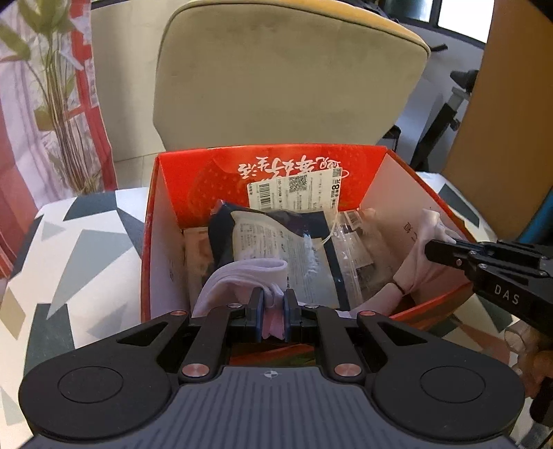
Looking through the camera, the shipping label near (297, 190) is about thirteen inches away.
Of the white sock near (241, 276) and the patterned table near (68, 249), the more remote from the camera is the patterned table.
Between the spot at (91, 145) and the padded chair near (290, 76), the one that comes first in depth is the padded chair near (290, 76).
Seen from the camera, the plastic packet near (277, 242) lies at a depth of ten inches.
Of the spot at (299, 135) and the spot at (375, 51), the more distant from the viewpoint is the spot at (299, 135).
